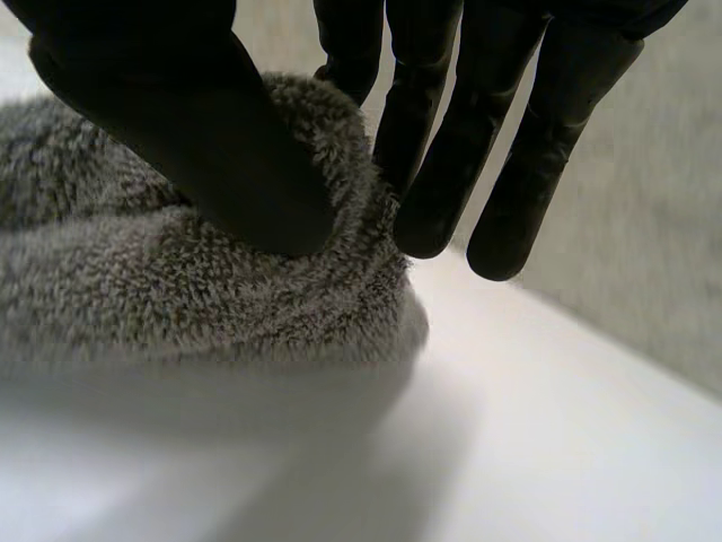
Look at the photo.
Input: Estimate the camera's range to the surface at (613, 320). A rough figure will do.
Output: 534 mm
Input: How far is the surface at (663, 375) from me, looking through this camera? A rough figure will do.
Output: 501 mm
Input: Give the 3D distance separating the surface at (580, 139) and the surface at (553, 394). A rough figure will do.
Output: 313 mm
